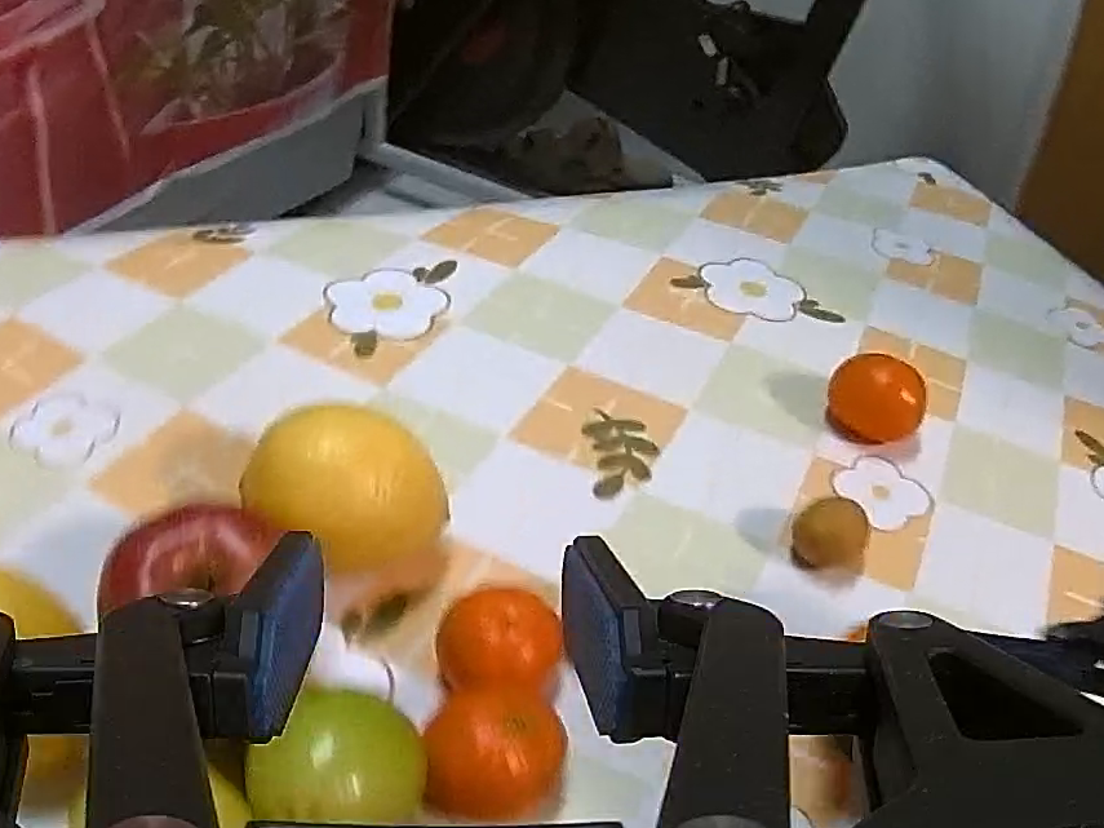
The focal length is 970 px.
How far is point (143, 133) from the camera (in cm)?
104.2
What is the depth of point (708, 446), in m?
0.370
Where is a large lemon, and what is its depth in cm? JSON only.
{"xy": [351, 478], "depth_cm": 28.6}
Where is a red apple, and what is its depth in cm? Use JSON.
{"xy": [208, 548], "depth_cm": 24.3}
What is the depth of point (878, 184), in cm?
59.1
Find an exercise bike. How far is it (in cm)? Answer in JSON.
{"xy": [502, 23], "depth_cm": 135.9}
